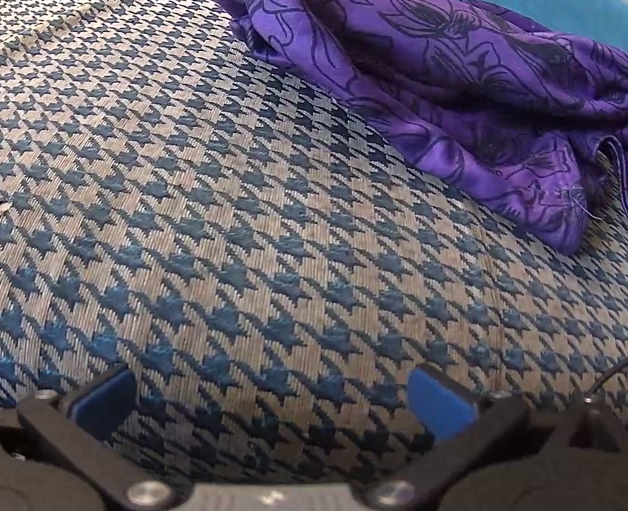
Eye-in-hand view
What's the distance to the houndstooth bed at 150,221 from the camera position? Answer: 195 mm
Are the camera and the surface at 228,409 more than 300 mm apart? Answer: No
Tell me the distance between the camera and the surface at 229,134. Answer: 251 mm
